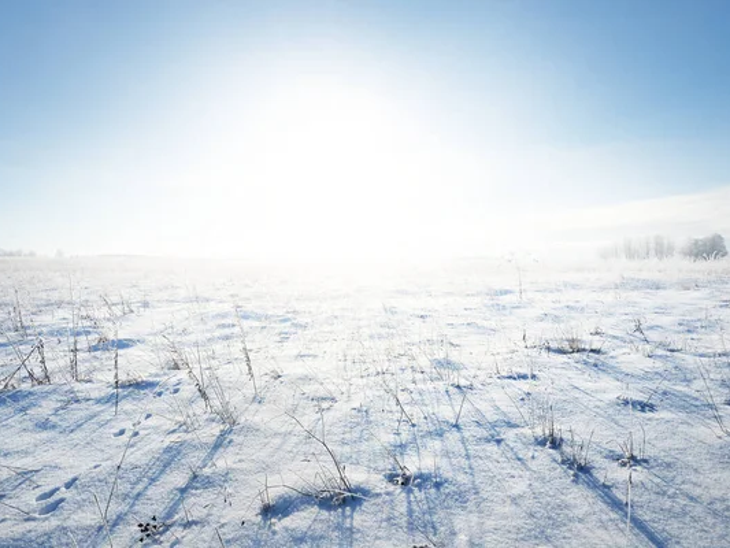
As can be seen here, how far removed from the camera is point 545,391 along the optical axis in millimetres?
3794

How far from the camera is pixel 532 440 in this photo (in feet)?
9.65

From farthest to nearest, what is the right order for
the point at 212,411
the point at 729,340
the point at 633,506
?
1. the point at 729,340
2. the point at 212,411
3. the point at 633,506

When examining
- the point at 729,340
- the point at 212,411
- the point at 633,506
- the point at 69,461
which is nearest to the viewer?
the point at 633,506

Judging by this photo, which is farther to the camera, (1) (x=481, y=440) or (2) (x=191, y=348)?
(2) (x=191, y=348)

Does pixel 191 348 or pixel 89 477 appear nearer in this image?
pixel 89 477

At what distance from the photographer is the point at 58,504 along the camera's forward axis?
2.26 meters

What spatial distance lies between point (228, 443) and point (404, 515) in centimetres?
151

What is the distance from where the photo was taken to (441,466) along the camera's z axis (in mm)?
2642

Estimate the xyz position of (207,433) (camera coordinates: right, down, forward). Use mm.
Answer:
(-1326, 1344, 3036)

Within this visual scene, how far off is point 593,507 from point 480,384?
1.79 metres

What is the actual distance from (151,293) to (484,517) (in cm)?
1232

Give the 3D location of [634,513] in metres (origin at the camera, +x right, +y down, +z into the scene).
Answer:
(1.56, 1.39, 2.22)

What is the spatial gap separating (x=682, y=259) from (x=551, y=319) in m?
21.1

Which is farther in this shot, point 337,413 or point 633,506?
point 337,413

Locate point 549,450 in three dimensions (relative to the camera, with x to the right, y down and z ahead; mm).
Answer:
(1369, 1316, 2819)

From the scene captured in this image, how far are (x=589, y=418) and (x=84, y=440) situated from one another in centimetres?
425

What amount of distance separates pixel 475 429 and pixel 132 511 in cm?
253

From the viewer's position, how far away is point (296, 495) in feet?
7.83

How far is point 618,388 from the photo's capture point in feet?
12.7

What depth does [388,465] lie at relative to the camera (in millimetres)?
2664

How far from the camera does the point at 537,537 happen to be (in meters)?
2.08

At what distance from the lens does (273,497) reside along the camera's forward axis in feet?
7.70
